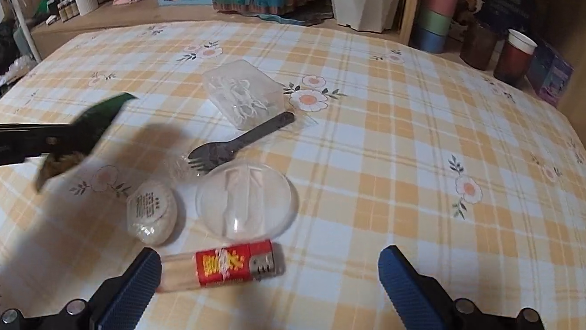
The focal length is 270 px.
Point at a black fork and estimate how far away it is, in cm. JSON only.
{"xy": [226, 147], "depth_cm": 22.2}
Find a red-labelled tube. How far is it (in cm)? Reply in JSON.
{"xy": [233, 265], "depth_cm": 15.3}
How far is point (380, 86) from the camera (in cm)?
28.8
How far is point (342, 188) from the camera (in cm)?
19.9
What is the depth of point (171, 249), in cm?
17.0
